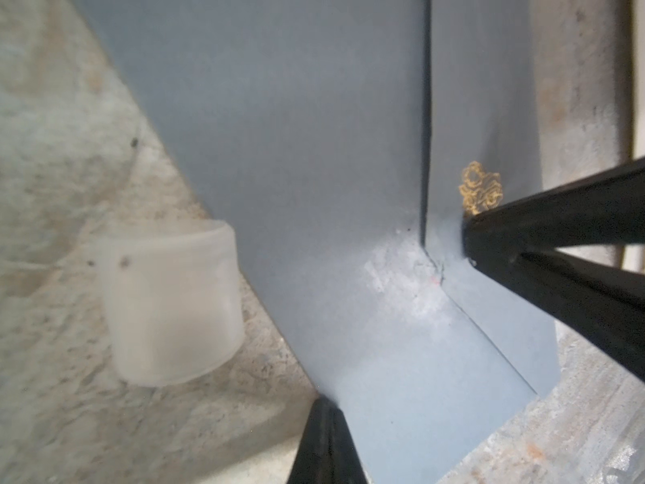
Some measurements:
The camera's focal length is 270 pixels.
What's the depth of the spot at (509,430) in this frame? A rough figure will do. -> 5 inches.
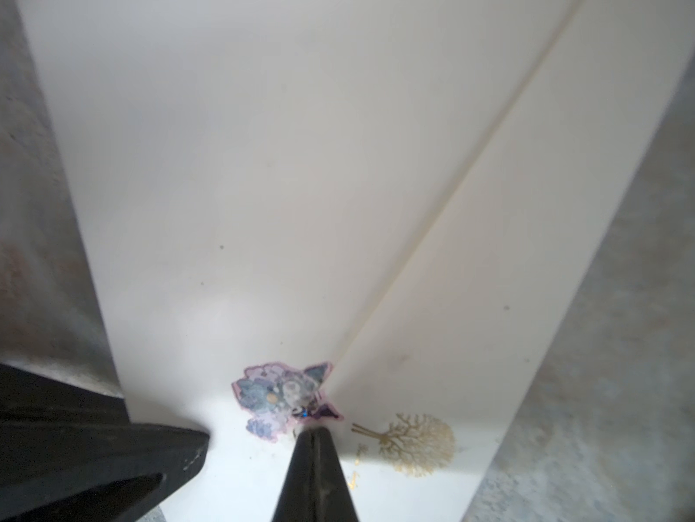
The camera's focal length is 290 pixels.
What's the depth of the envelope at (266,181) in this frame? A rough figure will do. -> 3 inches.
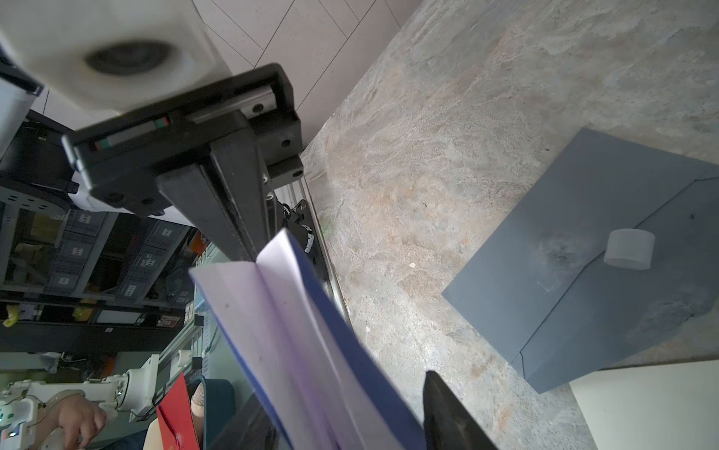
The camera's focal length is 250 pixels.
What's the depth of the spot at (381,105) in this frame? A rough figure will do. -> 19 inches.
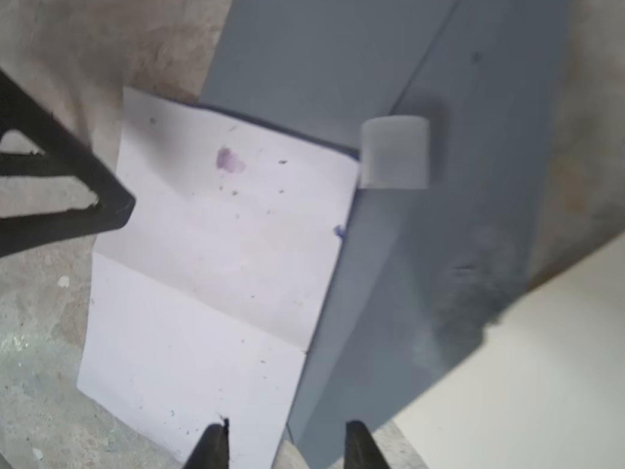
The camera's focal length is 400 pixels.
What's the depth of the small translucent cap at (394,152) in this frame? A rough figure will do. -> 7 inches.
